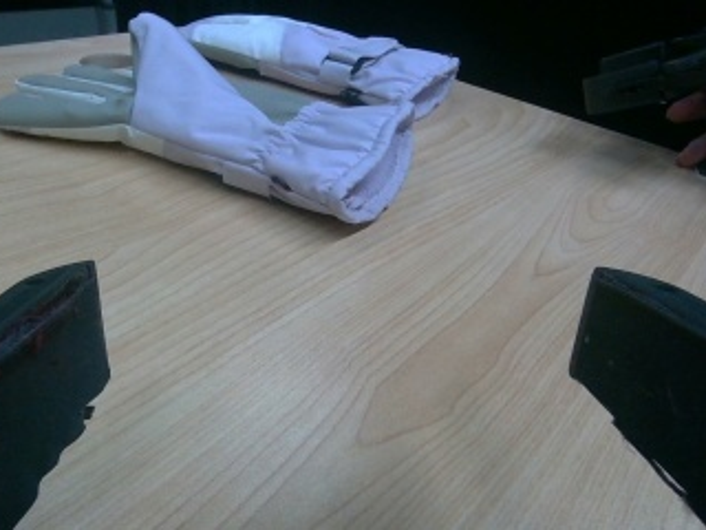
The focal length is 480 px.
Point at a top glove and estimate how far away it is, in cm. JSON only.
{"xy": [376, 71], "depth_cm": 35.1}
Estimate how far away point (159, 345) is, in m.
0.166
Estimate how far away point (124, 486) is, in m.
0.126
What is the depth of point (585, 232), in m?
0.249
